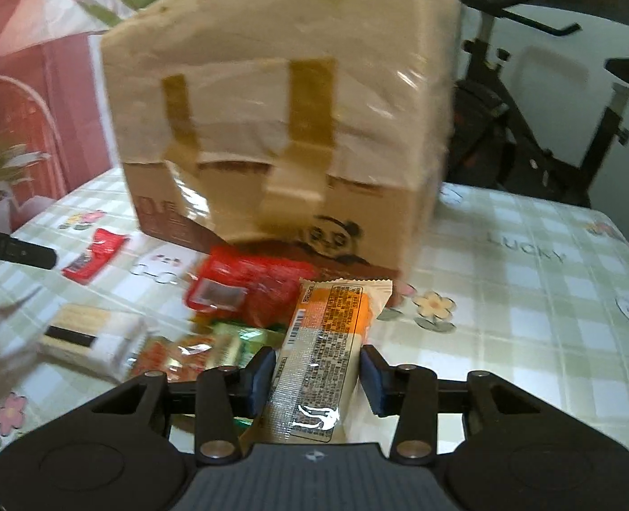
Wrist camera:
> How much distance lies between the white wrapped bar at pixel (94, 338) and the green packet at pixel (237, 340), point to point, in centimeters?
10.6
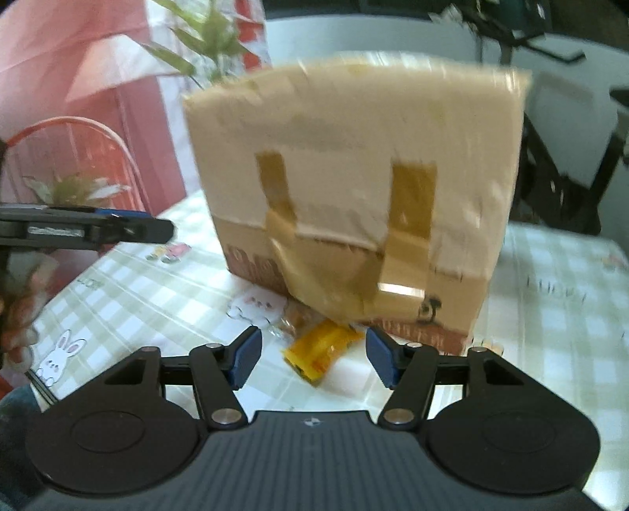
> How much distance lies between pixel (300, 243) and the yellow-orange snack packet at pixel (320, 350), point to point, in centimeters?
9.3
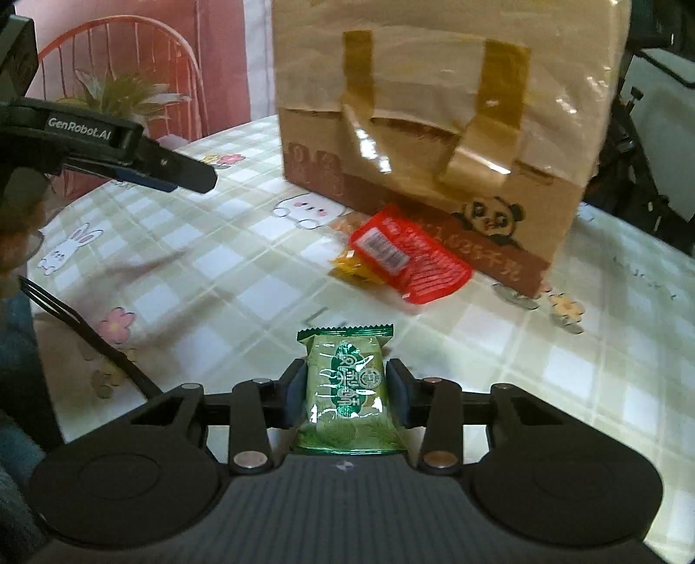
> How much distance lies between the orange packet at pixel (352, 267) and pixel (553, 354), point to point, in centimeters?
14.8
